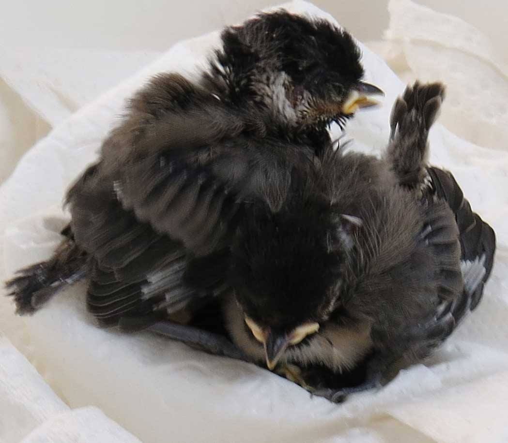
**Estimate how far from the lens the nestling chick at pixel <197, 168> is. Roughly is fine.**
6 inches

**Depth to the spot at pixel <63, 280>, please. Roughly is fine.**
7 inches

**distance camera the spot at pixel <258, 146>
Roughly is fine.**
6 inches

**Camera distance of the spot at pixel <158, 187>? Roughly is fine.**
6 inches

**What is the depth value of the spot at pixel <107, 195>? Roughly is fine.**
6 inches

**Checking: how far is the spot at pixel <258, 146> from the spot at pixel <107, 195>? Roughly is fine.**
1 inch

